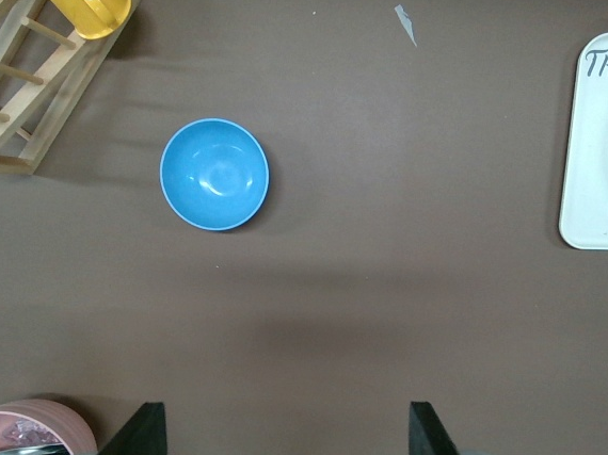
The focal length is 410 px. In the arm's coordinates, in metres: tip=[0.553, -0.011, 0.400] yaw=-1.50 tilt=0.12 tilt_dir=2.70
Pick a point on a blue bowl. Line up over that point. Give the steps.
Blue bowl: at (212, 165)
Where the gripper would land: (325, 243)
Gap right in the image ≈ -0.145 m
Gap up in the image ≈ 0.107 m
Image right, in the arm's axes = (cos(yaw), sin(yaw)) = (cos(-1.50), sin(-1.50)) = (0.071, -0.997)
Image up, in the arm's axes = (-sin(yaw), cos(yaw)) = (0.997, 0.071)
Move = gap right × image right + gap up × image up = -0.145 × (0.071, -0.997) + 0.107 × (0.997, 0.071) = (0.096, 0.152) m
Goal = tip + move = (0.553, -0.011) + (0.096, 0.152) = (0.649, 0.141) m
Distance to move = √(0.096² + 0.152²) = 0.180 m
Lined up before moving (within 0.02 m)? 0.180 ≥ 0.02, so no
